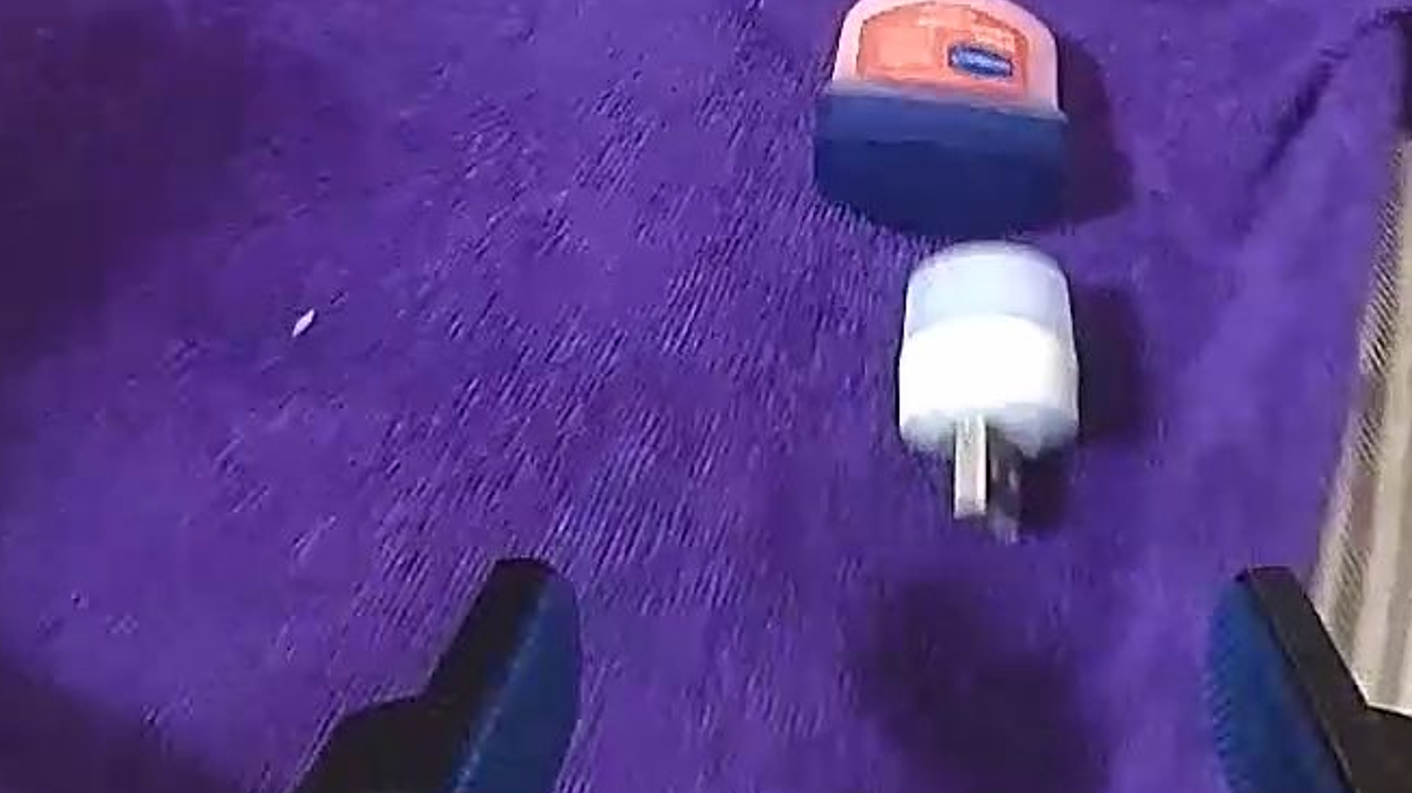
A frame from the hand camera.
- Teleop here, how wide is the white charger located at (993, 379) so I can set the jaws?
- 2.2 centimetres
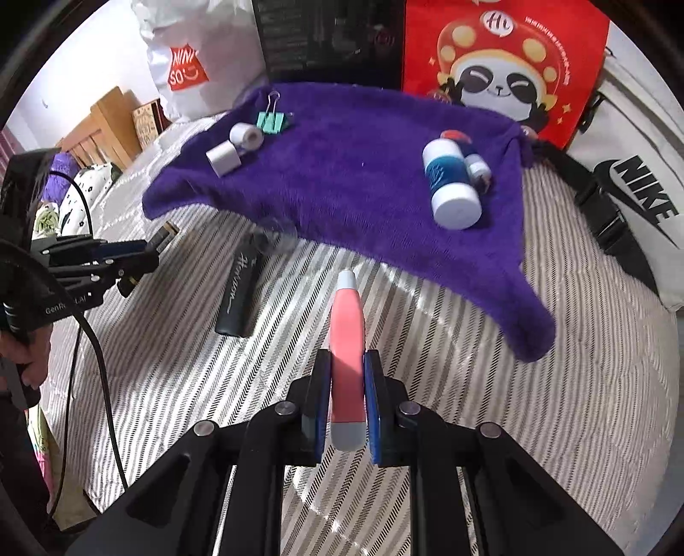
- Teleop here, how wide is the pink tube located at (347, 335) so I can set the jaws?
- 1.4 centimetres
